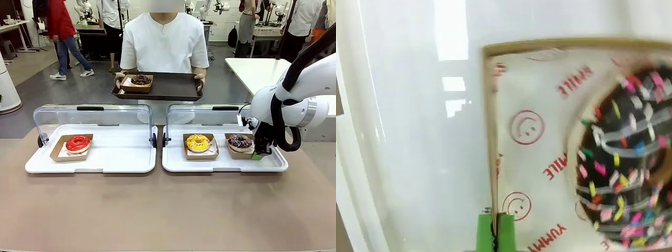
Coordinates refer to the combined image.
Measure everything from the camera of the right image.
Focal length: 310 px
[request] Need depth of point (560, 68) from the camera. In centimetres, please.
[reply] 15.6 cm.
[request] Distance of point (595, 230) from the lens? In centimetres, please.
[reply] 16.5 cm.
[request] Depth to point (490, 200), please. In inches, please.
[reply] 6.5 in.
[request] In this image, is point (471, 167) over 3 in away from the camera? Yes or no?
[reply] Yes.
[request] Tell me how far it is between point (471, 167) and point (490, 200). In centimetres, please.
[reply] 2.2 cm.
